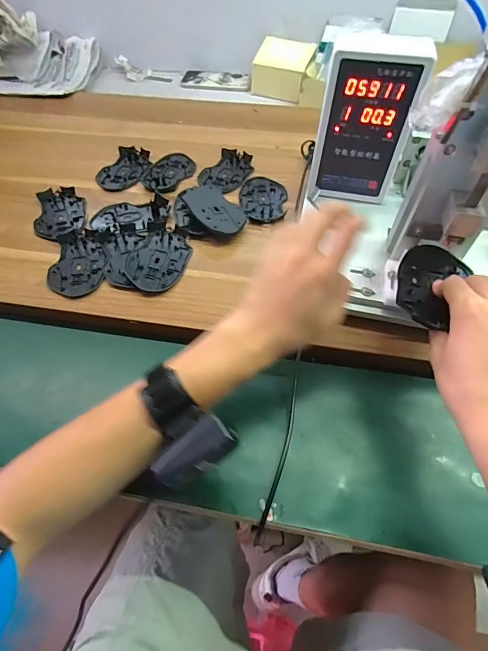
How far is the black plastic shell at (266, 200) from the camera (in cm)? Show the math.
Edge pixels: (238, 200), (287, 200)
Real size ≈ 7.7 cm
Size in pixels = 287 − 238 = 49 px
Focal length ≈ 360 px
Distance = focal length × real size / size in pixels = 360 × 7.7 / 49 = 56.6 cm
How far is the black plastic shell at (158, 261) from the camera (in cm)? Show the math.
Edge pixels: (183, 236), (134, 287)
Real size ≈ 9.5 cm
Size in pixels = √((183 − 134)² + (287 − 236)²) = 71 px
Distance = focal length × real size / size in pixels = 360 × 9.5 / 71 = 48.2 cm
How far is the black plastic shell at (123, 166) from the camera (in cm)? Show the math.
Edge pixels: (142, 148), (106, 191)
Real size ≈ 9.6 cm
Size in pixels = √((142 − 106)² + (191 − 148)²) = 56 px
Distance = focal length × real size / size in pixels = 360 × 9.6 / 56 = 61.7 cm
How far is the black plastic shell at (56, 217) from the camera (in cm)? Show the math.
Edge pixels: (57, 188), (57, 242)
Real size ≈ 8.1 cm
Size in pixels = 242 − 188 = 54 px
Distance = focal length × real size / size in pixels = 360 × 8.1 / 54 = 54.0 cm
